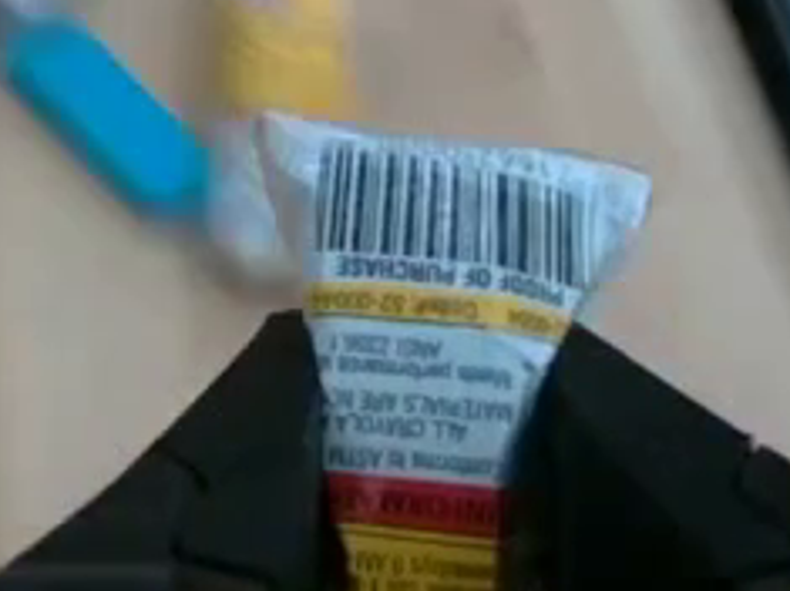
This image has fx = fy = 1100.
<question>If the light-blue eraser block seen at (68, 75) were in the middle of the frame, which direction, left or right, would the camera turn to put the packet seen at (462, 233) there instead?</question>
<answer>right</answer>
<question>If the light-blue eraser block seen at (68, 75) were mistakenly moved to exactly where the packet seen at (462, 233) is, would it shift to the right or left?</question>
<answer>right</answer>
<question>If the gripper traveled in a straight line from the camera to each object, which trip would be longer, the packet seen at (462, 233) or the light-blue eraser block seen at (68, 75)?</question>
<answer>the light-blue eraser block</answer>
